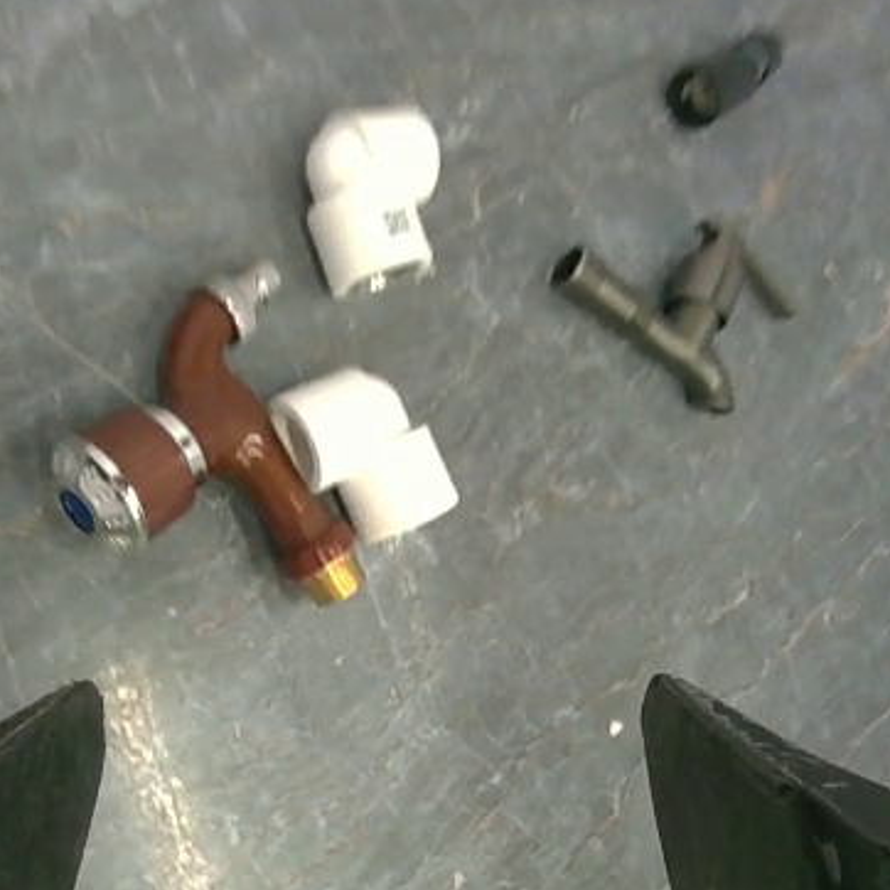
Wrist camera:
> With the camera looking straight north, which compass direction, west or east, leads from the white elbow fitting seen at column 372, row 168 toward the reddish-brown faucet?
west
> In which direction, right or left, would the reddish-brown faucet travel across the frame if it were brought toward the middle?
right
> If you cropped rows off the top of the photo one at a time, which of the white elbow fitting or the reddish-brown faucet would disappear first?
the white elbow fitting
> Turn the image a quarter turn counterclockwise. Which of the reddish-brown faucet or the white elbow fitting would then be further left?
the white elbow fitting
